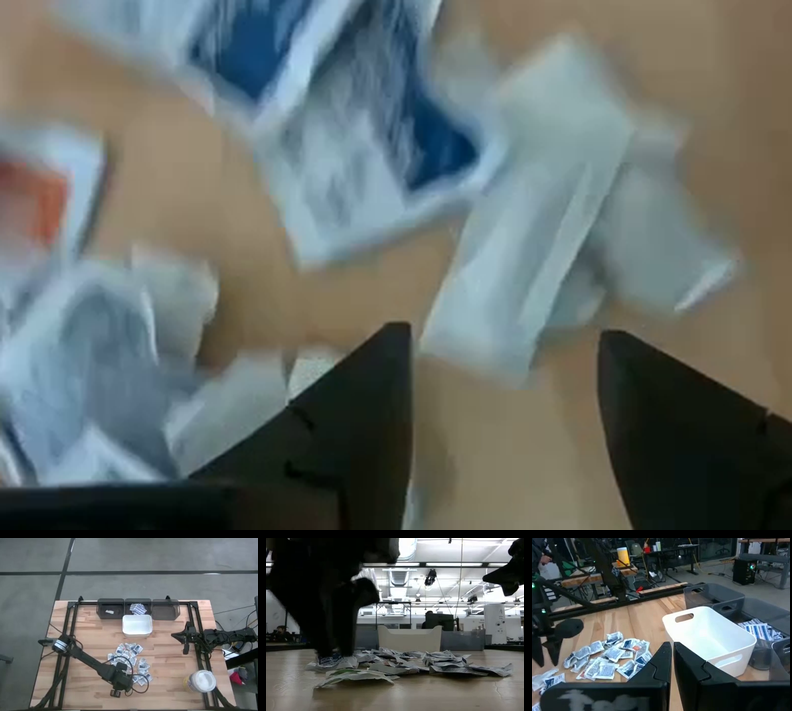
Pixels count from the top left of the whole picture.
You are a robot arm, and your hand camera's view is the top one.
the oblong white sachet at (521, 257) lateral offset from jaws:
right: 3 mm
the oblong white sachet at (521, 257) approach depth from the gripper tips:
20 mm
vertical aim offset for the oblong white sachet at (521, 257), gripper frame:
up: 10 mm
